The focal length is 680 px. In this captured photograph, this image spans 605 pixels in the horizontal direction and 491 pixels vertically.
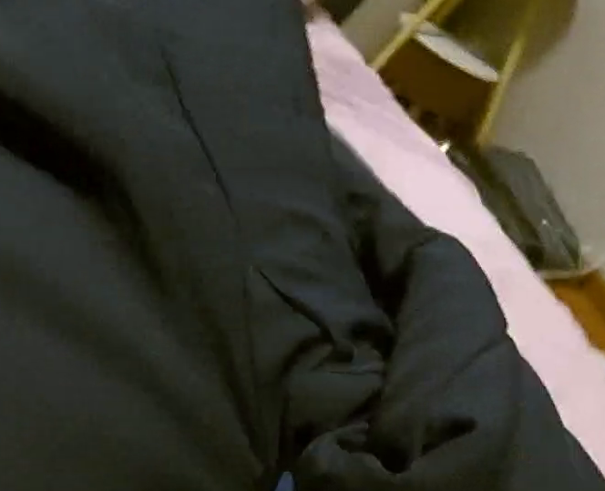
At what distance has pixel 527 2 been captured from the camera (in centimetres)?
201.0

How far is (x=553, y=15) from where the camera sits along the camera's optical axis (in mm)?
2020

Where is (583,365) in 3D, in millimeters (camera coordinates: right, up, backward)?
(182, -75, -413)

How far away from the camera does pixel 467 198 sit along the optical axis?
21.43 inches

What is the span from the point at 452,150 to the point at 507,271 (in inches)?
61.32

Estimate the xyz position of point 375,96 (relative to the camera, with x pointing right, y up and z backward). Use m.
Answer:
(0.068, 0.144, -0.642)

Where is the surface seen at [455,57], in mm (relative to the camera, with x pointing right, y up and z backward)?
(450, 578, -1991)

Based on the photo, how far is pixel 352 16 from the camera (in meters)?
2.254

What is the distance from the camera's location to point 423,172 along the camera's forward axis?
0.534 metres

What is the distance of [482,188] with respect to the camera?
185.1 centimetres

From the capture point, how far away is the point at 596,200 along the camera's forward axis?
1.846 metres

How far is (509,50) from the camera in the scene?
2.084 m

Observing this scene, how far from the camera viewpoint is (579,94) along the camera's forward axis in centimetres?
191.7
